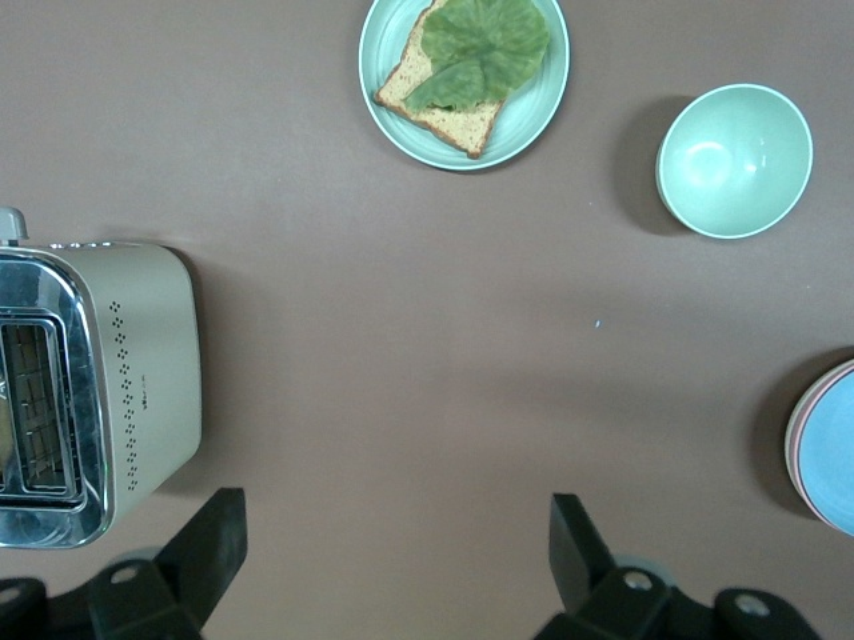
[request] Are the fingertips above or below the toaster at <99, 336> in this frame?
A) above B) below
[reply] B)
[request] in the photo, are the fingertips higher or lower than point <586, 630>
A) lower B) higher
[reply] B)
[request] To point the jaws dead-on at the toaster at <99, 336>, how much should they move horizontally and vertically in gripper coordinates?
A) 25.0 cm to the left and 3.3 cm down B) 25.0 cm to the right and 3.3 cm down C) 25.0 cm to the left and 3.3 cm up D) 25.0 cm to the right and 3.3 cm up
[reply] C)
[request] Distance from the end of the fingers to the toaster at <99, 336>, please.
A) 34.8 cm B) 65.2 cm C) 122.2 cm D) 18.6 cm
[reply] A)
